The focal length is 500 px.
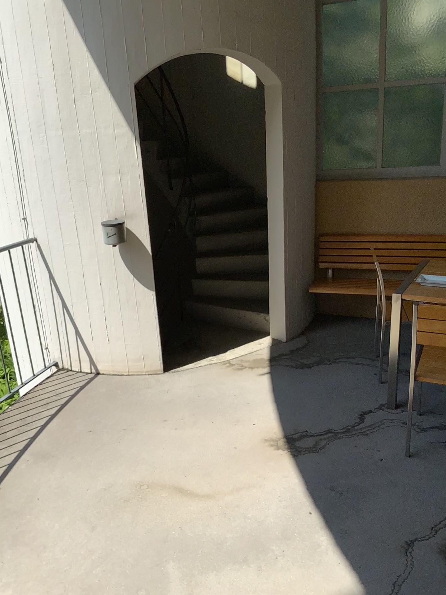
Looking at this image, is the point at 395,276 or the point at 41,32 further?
the point at 395,276

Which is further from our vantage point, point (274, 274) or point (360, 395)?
point (274, 274)

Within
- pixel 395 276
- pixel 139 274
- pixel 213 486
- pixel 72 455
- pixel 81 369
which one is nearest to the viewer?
pixel 213 486

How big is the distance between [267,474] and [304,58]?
3080 mm

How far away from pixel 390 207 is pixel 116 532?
3361 millimetres

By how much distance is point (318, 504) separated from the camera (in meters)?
2.26

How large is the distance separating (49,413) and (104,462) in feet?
2.24

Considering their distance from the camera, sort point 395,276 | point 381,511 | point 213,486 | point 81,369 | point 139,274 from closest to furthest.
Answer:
point 381,511 → point 213,486 → point 139,274 → point 81,369 → point 395,276

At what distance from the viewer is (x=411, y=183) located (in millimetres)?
4207

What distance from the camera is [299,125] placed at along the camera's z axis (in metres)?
3.91

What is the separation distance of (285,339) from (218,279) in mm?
1095

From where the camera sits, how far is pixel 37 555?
2.06 m

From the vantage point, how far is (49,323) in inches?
148

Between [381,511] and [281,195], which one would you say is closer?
[381,511]

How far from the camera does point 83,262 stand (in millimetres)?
3488

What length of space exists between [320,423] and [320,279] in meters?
1.99

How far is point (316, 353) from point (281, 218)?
108 cm

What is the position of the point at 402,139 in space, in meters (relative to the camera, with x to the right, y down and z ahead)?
(1.54, -1.30, 4.25)

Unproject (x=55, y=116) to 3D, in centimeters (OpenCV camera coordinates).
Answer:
(-108, -114, 322)

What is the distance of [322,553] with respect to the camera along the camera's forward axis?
1.99 meters

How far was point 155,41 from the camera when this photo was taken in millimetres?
3082

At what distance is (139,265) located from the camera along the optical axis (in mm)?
3449

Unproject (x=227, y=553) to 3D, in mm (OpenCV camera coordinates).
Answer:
(23, 1064, 2010)
